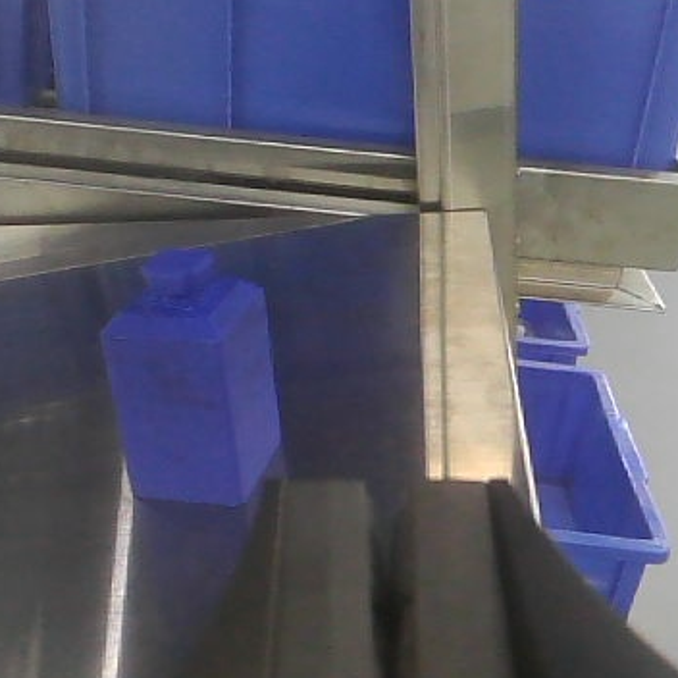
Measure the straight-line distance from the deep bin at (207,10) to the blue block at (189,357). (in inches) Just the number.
14.8
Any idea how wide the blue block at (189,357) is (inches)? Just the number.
2.2
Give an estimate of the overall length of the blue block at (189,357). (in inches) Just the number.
3.5
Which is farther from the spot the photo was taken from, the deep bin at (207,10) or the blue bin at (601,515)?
blue bin
